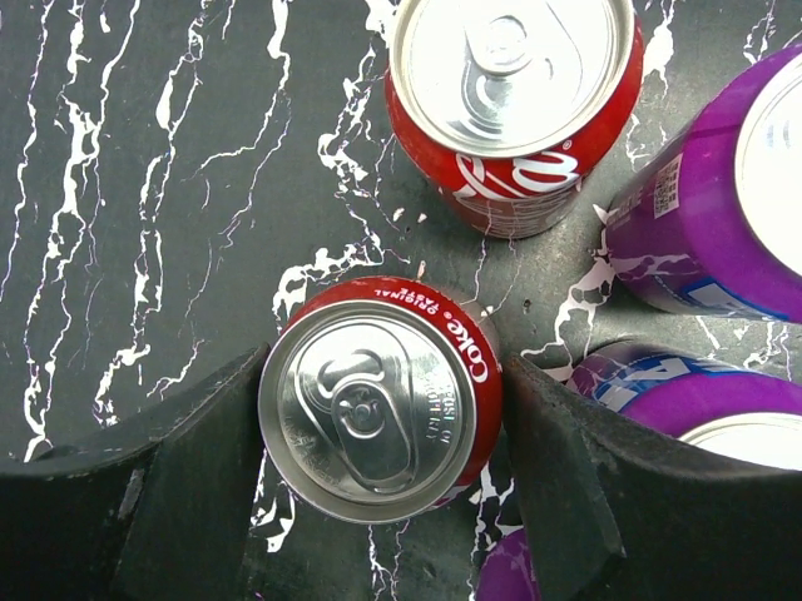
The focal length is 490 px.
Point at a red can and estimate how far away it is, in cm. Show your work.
Location: (510, 93)
Edges: (390, 118), (628, 118)
Size in pixels = 628 − 390 = 238 px
Real size ≈ 5.8 cm
Depth = focal length × real size / size in pixels = 490 × 5.8 / 238 = 11.9 cm
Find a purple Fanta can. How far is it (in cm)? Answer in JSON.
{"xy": [706, 241], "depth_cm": 11.1}
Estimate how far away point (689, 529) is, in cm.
5.6
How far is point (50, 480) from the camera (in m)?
0.054
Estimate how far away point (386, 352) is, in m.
0.117
